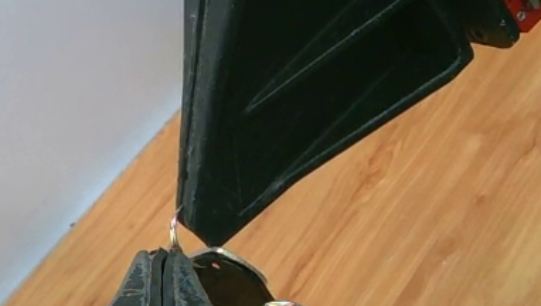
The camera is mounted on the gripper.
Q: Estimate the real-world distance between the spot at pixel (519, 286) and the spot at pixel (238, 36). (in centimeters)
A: 36.4
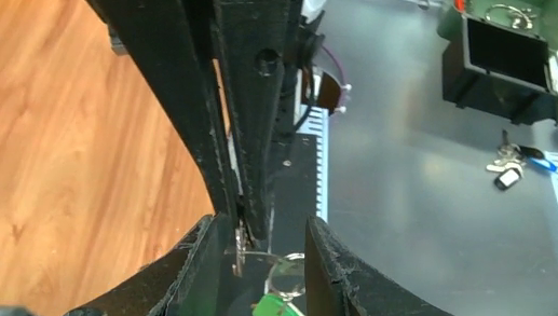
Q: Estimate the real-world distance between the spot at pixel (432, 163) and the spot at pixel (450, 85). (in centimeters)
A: 13.0
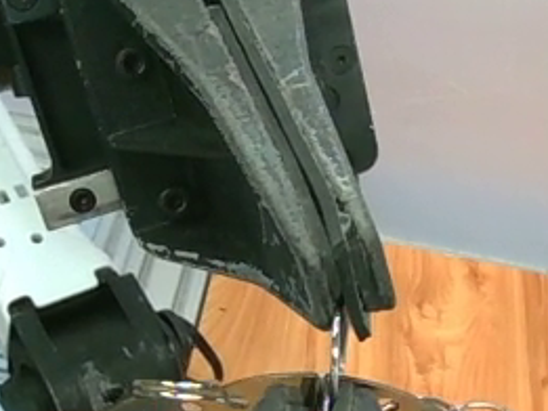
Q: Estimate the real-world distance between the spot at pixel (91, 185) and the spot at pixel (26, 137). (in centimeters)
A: 33.5
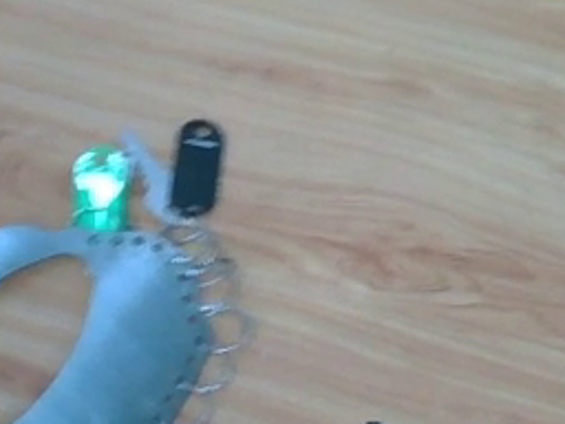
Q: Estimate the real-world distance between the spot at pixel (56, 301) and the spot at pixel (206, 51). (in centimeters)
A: 14.3
